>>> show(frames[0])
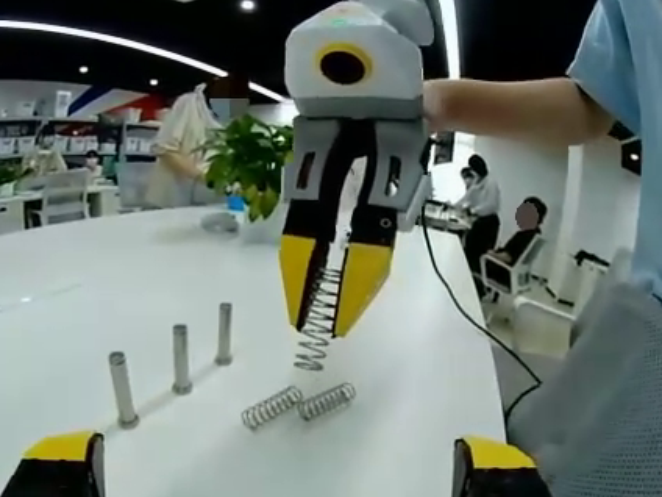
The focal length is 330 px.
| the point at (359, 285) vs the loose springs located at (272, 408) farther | loose springs located at (272, 408) |
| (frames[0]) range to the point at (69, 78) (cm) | 371.0 |
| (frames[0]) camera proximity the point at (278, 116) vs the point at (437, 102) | point at (437, 102) |
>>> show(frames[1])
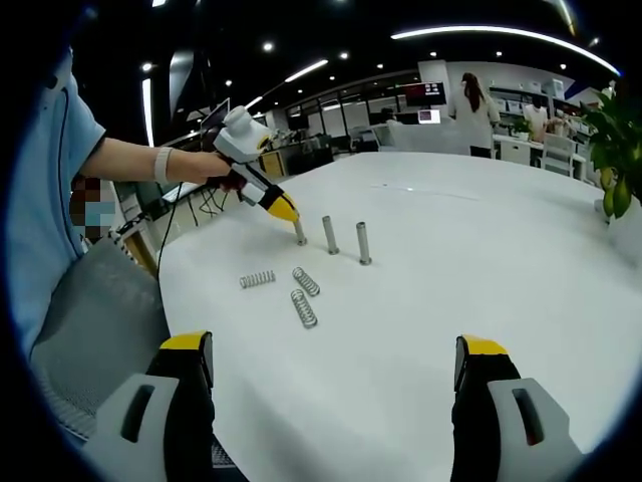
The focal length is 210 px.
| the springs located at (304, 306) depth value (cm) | 22.1 |
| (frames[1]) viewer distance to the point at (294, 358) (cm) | 17.7 |
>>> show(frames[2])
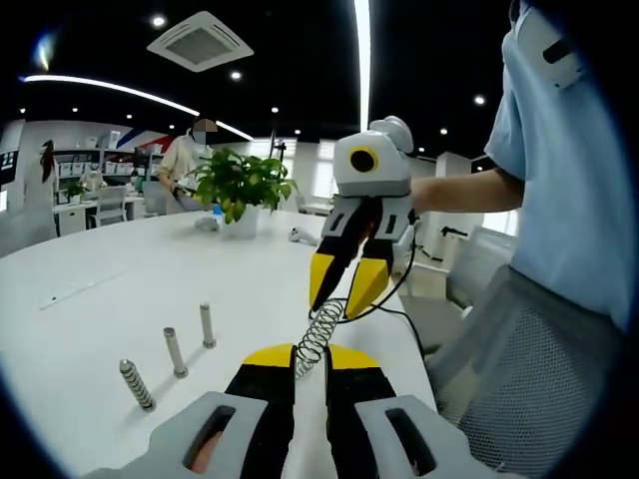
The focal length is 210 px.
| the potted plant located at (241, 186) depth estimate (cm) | 65.1 |
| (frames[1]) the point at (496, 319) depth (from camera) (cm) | 15.4 |
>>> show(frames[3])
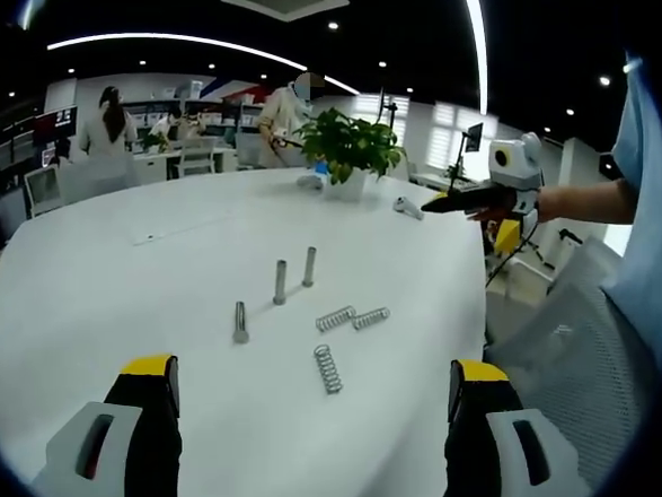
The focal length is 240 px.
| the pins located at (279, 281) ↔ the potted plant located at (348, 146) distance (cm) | 60.2 |
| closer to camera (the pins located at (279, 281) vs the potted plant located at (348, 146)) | pins |
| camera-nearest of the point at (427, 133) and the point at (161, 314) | point at (161, 314) |
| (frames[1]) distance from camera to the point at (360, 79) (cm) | 436.5 |
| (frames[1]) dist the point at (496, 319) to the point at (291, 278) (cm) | 25.6 |
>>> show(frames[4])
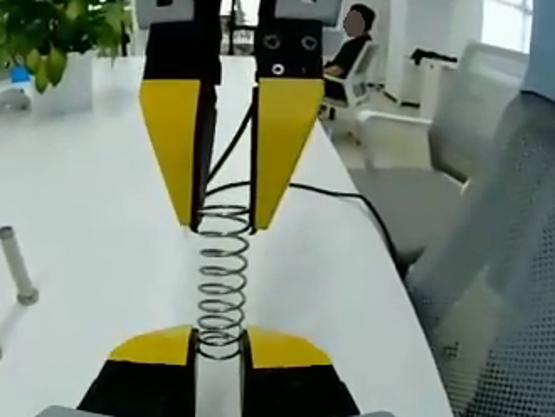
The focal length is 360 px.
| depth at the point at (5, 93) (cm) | 64.0 |
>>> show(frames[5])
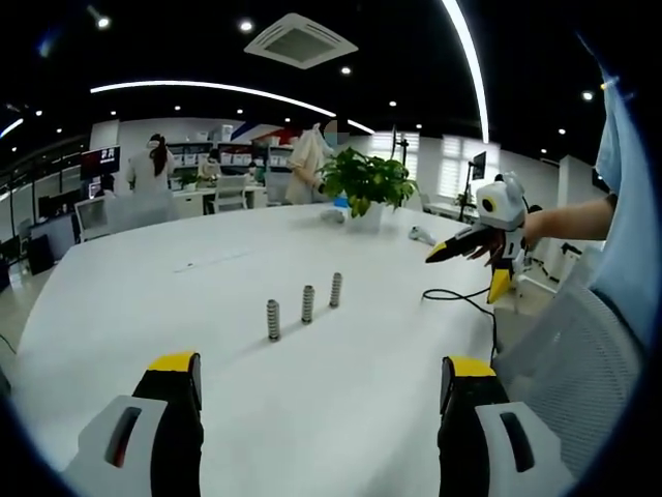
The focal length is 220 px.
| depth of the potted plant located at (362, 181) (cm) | 75.5 |
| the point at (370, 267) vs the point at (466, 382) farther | point at (370, 267) |
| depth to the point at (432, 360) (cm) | 23.6 |
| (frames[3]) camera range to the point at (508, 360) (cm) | 21.2 |
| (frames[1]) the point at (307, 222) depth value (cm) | 44.0 |
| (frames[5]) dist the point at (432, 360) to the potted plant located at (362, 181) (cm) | 66.2 |
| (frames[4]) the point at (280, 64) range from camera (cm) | 10.2 |
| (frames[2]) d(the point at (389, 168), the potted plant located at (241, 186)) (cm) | 58.4 |
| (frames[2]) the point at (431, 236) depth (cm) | 408.4 |
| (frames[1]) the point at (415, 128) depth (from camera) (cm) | 105.0 |
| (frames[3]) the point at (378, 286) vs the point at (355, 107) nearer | point at (378, 286) |
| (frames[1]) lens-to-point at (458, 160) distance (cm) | 74.5 |
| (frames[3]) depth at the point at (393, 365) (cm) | 22.6 |
